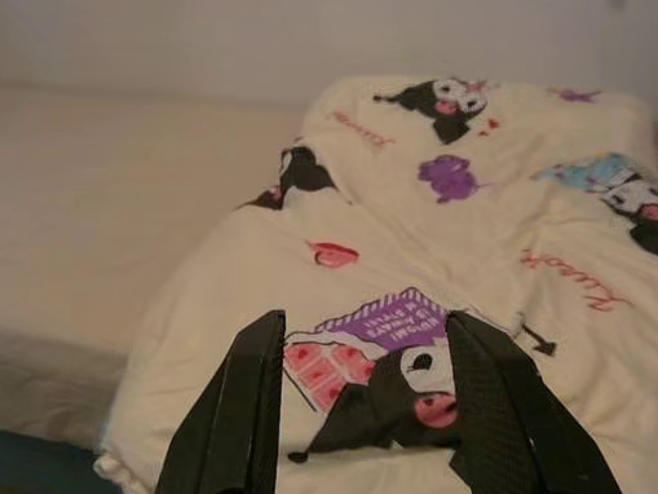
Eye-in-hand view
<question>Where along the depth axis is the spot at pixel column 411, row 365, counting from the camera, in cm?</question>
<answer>45.6 cm.</answer>
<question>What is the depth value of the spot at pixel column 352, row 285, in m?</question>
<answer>0.572 m.</answer>
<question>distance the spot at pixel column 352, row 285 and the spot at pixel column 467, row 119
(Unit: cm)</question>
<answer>52.3 cm.</answer>
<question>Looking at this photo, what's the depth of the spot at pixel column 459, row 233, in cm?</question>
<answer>67.6 cm.</answer>
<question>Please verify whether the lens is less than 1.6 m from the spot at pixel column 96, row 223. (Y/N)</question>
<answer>Y.</answer>
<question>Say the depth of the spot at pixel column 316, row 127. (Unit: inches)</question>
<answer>38.6 in.</answer>
